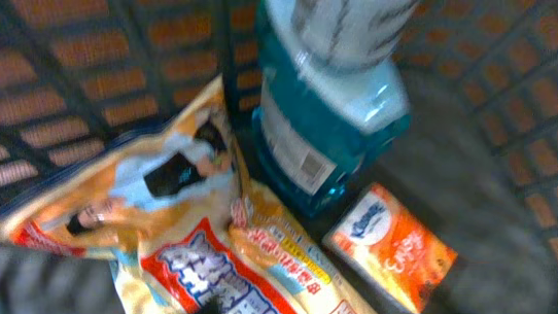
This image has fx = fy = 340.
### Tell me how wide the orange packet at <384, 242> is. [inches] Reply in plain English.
Just about 2.0 in.

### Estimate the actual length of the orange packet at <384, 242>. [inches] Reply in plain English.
It comes to about 2.9 in.

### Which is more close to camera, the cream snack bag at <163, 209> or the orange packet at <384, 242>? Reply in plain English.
The cream snack bag is nearer.

